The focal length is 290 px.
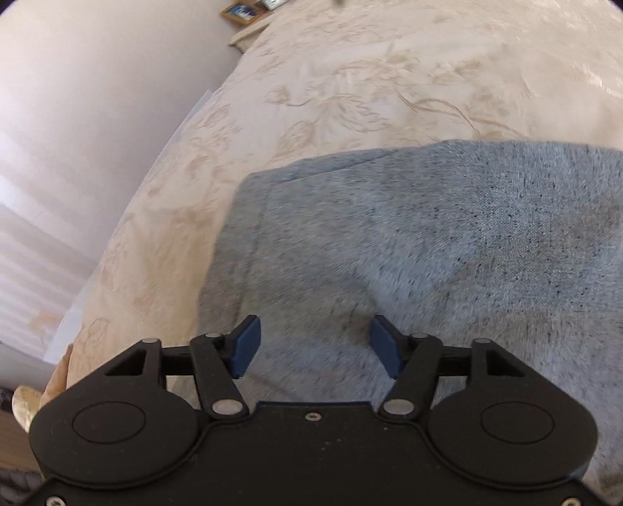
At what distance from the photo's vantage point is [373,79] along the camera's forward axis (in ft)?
0.800

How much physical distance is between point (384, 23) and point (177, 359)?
1.476ft

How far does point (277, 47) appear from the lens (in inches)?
17.69

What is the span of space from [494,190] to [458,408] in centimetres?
13.6

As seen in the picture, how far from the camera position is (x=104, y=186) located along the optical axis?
88.2 cm

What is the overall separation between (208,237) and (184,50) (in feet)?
4.421

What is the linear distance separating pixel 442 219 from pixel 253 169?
0.187 metres

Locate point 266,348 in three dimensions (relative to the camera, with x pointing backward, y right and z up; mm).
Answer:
(-178, -32, -59)

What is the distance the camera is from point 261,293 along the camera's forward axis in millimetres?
197

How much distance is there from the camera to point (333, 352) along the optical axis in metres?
0.156

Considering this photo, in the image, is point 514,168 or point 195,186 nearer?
point 514,168

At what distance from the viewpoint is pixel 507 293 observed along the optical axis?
122 mm

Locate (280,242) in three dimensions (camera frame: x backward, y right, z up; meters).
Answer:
(-0.208, -0.026, 0.010)

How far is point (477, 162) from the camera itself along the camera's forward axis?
0.155m

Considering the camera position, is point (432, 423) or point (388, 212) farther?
point (388, 212)

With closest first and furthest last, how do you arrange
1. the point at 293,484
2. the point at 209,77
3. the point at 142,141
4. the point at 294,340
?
the point at 293,484, the point at 294,340, the point at 142,141, the point at 209,77

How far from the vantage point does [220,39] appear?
45.65 inches
